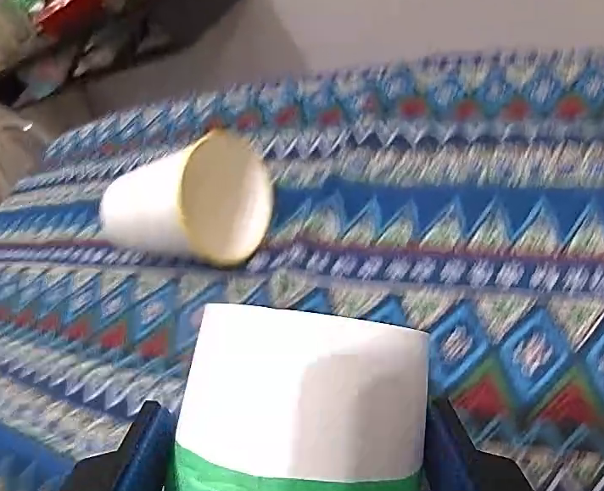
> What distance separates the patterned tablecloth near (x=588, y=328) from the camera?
The camera sees the patterned tablecloth near (x=588, y=328) at a depth of 197 millimeters.
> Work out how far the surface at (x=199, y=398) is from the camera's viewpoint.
The image puts the surface at (x=199, y=398) at a depth of 98 millimeters.
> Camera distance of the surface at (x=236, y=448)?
The surface at (x=236, y=448) has a depth from the camera of 89 millimeters.
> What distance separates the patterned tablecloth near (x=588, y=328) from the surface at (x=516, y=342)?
Going straight from the patterned tablecloth near (x=588, y=328) to the surface at (x=516, y=342) covers 33 millimeters.
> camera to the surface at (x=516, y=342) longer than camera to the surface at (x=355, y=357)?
Yes.
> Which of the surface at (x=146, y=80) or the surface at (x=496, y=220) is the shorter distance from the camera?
For the surface at (x=146, y=80) versus the surface at (x=496, y=220), closer to the camera is the surface at (x=496, y=220).
